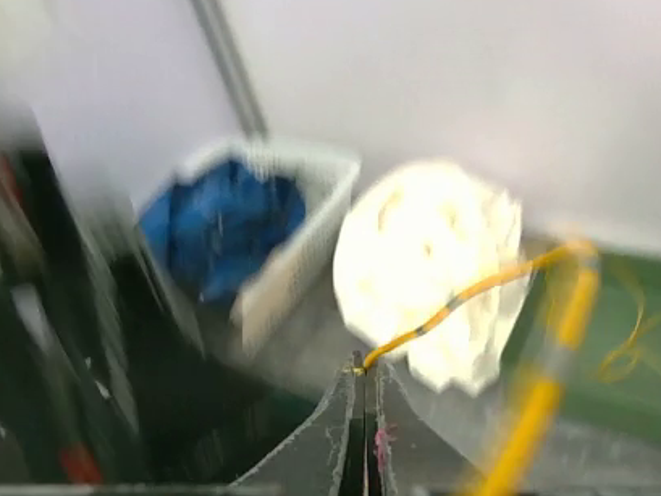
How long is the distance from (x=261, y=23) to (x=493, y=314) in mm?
482

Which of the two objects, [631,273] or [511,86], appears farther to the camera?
[511,86]

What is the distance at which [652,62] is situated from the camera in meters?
0.58

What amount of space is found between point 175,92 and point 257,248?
1.007 ft

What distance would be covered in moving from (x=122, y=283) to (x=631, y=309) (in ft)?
2.01

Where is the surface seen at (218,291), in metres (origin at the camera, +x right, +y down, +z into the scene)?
(-0.111, 0.044, 0.640)

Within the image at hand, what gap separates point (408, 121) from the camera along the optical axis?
80.7 cm

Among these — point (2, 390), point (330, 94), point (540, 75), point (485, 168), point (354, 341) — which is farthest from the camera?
point (330, 94)

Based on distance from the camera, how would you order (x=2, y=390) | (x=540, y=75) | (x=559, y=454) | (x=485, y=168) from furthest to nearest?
(x=485, y=168) > (x=540, y=75) > (x=559, y=454) > (x=2, y=390)

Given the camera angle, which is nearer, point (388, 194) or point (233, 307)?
point (233, 307)

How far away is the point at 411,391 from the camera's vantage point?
2.116 ft

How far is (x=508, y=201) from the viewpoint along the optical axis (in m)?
0.73

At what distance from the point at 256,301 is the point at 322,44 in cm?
34.0

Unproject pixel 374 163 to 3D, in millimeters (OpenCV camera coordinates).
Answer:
(63, -117, 895)

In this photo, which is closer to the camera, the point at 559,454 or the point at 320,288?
the point at 559,454

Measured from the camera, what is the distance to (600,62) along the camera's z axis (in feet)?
2.02

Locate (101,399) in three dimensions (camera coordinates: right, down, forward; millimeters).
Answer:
(-58, 39, 162)

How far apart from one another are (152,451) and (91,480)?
19 mm

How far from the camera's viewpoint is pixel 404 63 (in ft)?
2.46

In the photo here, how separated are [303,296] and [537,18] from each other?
0.41m

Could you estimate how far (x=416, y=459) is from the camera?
8.5cm

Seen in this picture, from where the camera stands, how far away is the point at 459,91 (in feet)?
2.40

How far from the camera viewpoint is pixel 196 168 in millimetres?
912
